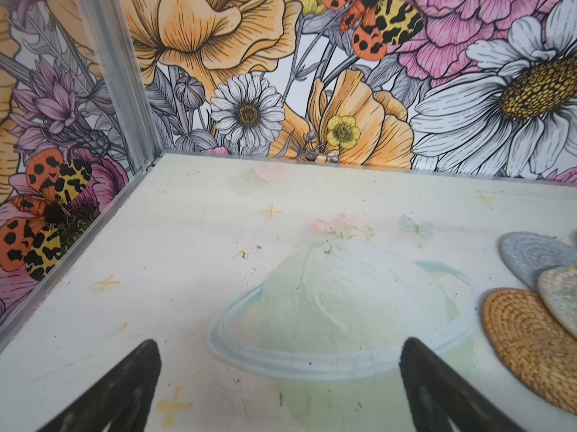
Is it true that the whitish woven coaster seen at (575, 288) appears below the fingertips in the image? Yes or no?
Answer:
No.
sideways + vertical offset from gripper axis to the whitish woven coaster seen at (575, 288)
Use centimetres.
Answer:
Move the gripper 30.2 centimetres to the right and 9.0 centimetres down.
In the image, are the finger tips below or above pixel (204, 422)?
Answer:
In the image, the finger tips are above pixel (204, 422).
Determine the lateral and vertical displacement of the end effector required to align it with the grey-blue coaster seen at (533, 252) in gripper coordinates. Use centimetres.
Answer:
To line the gripper up with the grey-blue coaster seen at (533, 252) in its own frame, it should move 30.3 centimetres to the right and 8.5 centimetres down.
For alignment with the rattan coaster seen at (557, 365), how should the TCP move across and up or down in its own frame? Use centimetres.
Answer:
The in-plane displacement from the gripper axis to the rattan coaster seen at (557, 365) amounts to 23.3 centimetres to the right and 11.2 centimetres down.
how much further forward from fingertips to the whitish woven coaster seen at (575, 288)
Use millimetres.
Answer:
About 130 millimetres, forward only.
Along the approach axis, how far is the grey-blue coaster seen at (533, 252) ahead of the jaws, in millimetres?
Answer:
180 millimetres more.
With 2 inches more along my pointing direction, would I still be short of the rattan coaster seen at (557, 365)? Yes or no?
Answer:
yes
